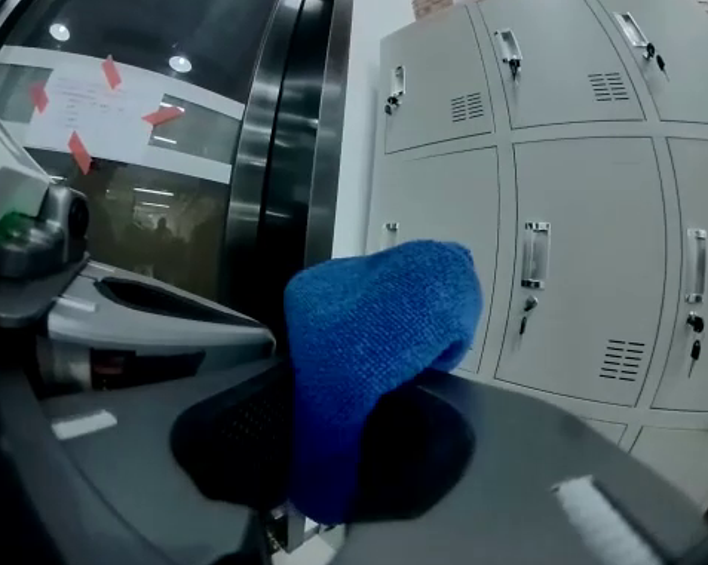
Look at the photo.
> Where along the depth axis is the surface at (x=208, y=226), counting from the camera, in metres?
0.460 m.
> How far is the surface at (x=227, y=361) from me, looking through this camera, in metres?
0.091 m.
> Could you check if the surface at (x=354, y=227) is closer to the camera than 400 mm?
No.
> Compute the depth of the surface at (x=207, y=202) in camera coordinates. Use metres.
0.444 m.
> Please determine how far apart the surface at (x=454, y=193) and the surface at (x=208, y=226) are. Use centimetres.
55.3 cm.
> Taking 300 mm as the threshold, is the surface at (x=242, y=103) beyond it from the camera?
Yes.
